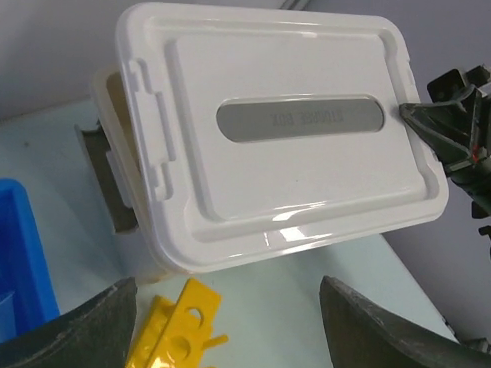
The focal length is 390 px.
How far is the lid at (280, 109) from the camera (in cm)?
32.9
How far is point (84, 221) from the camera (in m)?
0.44
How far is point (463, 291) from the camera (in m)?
0.74
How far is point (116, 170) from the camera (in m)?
0.34
